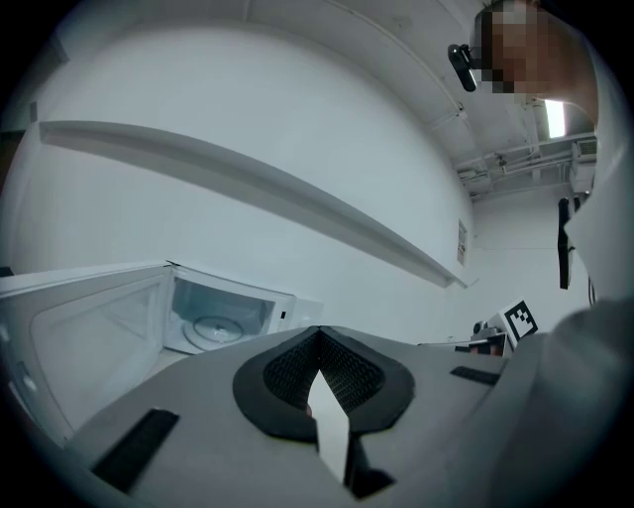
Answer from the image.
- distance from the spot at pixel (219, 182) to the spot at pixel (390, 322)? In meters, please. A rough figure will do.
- Somewhere around 1.52 m.
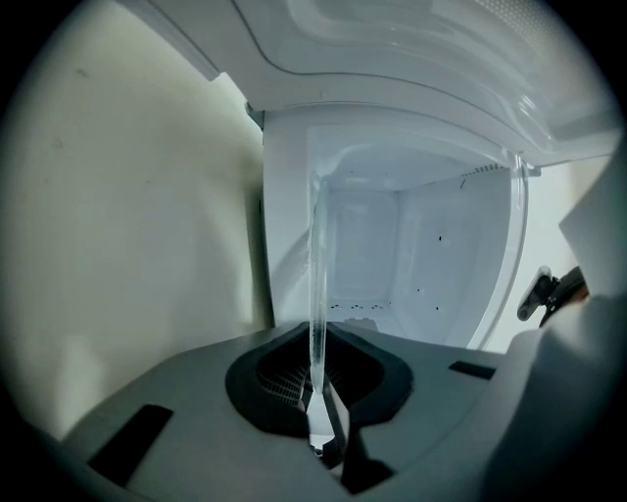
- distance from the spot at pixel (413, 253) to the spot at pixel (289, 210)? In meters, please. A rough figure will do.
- Somewhere around 0.25 m.
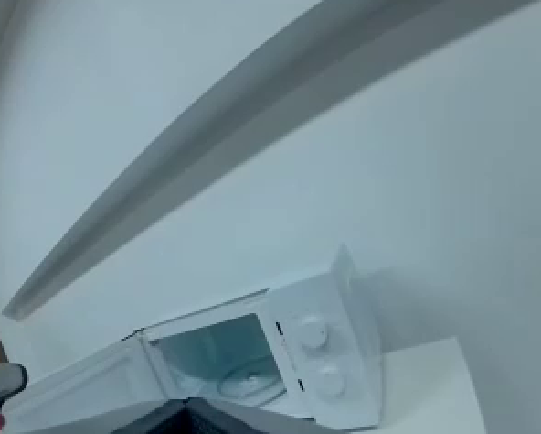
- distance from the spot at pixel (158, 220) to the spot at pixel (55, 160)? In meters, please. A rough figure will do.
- Somewhere around 0.57 m.
